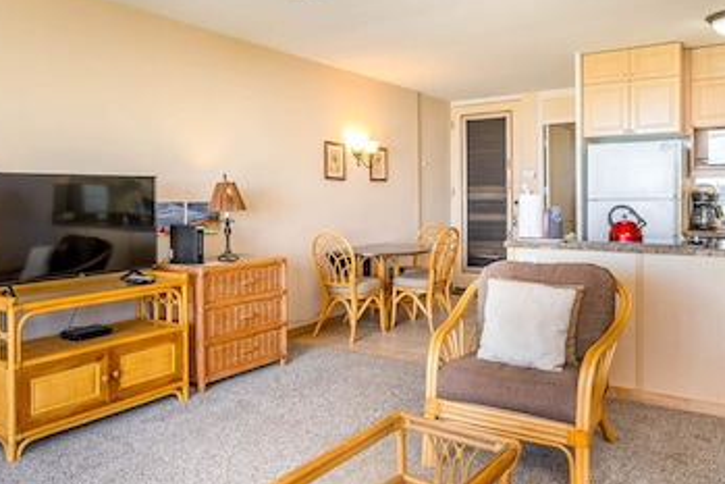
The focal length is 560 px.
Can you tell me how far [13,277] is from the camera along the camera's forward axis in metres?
2.88

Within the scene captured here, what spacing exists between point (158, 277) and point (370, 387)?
1.49 m

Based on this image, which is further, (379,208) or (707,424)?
(379,208)

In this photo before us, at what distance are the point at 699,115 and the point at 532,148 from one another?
2.10 meters

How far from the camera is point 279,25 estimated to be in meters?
4.01

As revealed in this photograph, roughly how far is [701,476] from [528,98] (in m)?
5.00

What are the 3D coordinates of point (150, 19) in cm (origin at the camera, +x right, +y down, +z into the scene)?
(-144, -152, 374)

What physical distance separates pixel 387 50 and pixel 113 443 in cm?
352

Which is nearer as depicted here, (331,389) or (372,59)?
(331,389)

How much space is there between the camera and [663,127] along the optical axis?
455cm

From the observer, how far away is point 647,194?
15.9 feet

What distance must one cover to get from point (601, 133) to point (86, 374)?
4.29m

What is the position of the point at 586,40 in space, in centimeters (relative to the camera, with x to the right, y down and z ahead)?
(182, -165, 444)

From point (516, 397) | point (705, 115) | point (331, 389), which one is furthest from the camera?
point (705, 115)

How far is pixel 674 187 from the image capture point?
15.6 feet

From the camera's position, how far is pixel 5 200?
284 cm

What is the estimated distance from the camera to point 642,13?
3.73m

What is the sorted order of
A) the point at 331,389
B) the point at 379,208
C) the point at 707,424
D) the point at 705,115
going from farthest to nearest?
the point at 379,208
the point at 705,115
the point at 331,389
the point at 707,424

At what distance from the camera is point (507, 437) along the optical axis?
7.78ft

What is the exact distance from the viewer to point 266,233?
4.77 meters

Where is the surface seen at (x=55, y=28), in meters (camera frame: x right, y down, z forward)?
(-1.81, -1.27, 3.25)

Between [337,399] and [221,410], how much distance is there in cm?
68
